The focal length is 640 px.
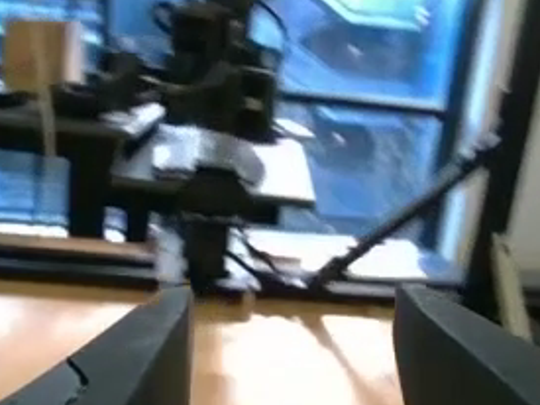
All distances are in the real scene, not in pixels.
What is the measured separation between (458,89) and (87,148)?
2.995 metres

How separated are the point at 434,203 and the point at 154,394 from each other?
77.8 centimetres

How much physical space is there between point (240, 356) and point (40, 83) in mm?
739

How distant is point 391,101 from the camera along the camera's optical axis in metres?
3.649

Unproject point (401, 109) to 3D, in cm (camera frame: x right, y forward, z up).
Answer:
(74.1, 367.2, 53.3)

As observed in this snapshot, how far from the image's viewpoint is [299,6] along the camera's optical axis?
3.431 meters

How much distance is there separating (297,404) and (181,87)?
1.045ft

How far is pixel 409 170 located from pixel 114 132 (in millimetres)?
2898

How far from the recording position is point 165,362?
7.9 centimetres

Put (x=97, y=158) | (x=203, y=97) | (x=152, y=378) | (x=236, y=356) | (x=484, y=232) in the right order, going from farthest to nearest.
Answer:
(x=97, y=158), (x=484, y=232), (x=236, y=356), (x=203, y=97), (x=152, y=378)

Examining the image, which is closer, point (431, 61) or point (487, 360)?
point (487, 360)

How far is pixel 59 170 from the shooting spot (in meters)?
1.081

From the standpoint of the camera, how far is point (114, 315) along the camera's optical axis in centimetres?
72.1

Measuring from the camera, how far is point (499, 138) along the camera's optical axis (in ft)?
2.654

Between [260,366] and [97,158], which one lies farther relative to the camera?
[97,158]

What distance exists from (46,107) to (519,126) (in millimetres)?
765

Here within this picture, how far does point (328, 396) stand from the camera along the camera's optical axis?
0.624 m

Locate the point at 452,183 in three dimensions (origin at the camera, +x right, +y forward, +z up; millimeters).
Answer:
(229, 821, 24)

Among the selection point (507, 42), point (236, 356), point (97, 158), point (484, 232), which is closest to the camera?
point (236, 356)

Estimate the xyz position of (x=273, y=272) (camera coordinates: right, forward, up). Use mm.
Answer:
(3, 846, -92)

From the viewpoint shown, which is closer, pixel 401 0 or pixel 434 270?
pixel 434 270

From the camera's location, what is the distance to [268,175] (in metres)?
1.207

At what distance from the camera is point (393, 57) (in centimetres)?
359.0
